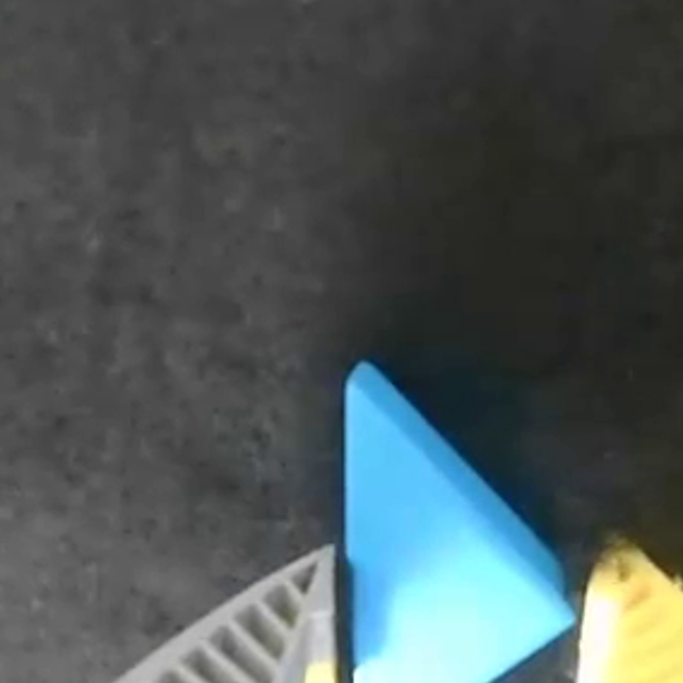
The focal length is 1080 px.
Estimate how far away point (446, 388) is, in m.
0.121
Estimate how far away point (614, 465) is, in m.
0.122
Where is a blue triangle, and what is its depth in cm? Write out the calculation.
Location: (458, 597)
Opposite edges: (352, 568), (561, 568)
Span in pixels = 561 - 352 = 209 px
Actual span ~ 2.5 cm
Distance from the camera = focal length * actual span / span in pixels = 1080 * 2.5 / 209 = 12.9 cm
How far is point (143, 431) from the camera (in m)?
0.128
